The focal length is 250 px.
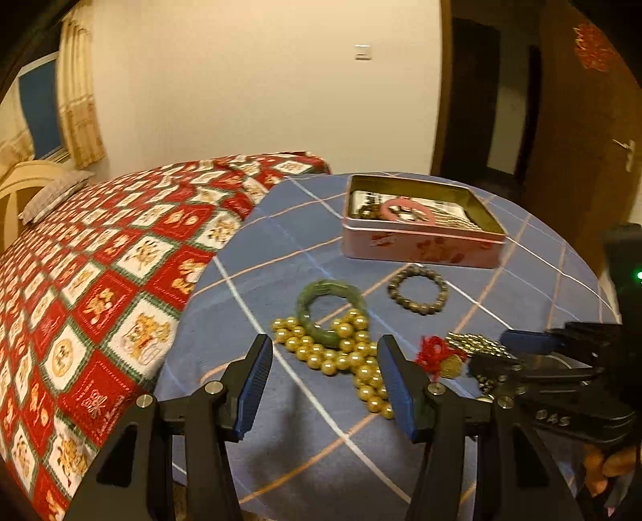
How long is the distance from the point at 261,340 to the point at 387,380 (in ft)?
0.194

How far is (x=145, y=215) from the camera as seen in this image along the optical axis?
1.225 feet

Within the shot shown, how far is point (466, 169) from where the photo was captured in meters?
2.533

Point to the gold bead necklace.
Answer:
(341, 353)

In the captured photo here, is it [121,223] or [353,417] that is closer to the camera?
[353,417]

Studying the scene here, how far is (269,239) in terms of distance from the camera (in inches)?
11.44

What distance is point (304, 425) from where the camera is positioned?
0.444ft

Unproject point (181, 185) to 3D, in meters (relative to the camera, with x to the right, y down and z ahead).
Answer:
(-0.322, -0.207, 0.467)

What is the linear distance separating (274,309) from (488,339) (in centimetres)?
19.5

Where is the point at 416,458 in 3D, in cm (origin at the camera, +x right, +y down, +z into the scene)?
(5.8, 11.3, 11.4)

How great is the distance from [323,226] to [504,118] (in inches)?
130.01

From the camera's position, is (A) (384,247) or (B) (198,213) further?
(B) (198,213)

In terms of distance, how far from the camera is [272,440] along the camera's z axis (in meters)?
0.126

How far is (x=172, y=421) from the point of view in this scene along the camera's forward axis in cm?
6.1

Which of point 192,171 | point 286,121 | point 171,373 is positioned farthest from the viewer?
point 286,121

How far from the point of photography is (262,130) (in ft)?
4.466

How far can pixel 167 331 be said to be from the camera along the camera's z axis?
21.2 centimetres

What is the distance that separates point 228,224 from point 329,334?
0.253m
